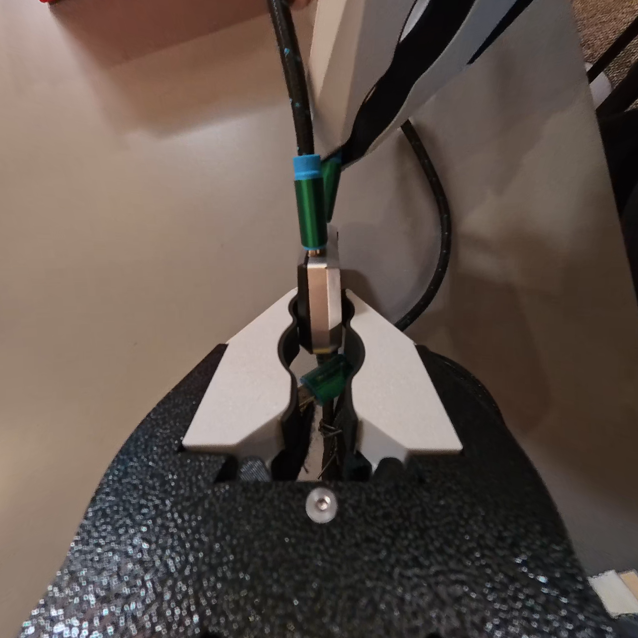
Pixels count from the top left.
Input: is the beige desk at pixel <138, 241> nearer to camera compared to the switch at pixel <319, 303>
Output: no
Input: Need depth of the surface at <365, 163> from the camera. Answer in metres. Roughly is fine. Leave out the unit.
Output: 0.20
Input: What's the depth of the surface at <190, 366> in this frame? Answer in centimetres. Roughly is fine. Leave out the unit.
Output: 21
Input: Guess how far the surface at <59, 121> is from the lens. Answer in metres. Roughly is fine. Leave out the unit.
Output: 0.23
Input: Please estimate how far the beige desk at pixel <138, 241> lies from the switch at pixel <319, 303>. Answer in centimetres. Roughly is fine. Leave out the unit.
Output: 20
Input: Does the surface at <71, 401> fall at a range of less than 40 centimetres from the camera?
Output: yes
